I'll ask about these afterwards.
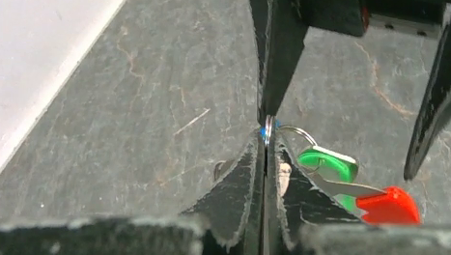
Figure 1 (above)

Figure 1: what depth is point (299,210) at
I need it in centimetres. 8.3
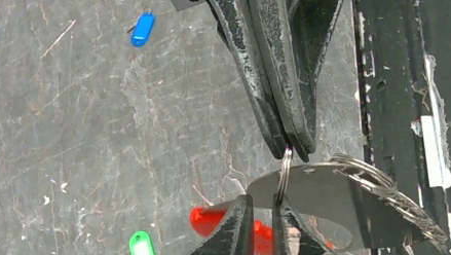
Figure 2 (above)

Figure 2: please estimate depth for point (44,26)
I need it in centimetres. 64.5
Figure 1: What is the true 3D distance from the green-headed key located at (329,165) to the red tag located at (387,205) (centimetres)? 2.9
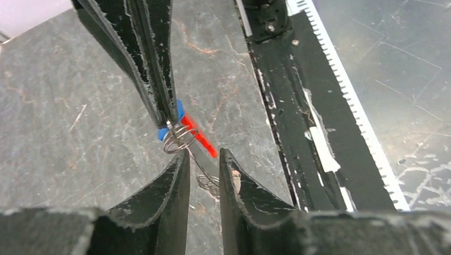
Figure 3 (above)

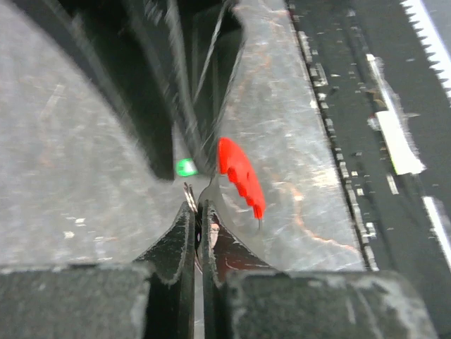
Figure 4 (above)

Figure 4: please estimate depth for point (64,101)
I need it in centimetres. 47.4
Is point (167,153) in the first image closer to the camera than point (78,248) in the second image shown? No
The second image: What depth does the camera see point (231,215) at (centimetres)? 12.4
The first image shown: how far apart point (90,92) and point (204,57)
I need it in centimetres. 22.4
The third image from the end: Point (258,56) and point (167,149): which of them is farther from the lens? point (167,149)
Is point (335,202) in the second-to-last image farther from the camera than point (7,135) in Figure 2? No
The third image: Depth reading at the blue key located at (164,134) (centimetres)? 15.5
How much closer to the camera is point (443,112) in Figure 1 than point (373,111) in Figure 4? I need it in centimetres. 13.4
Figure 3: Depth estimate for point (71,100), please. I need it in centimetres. 63.5
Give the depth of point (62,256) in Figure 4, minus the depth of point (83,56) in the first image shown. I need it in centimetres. -49.2
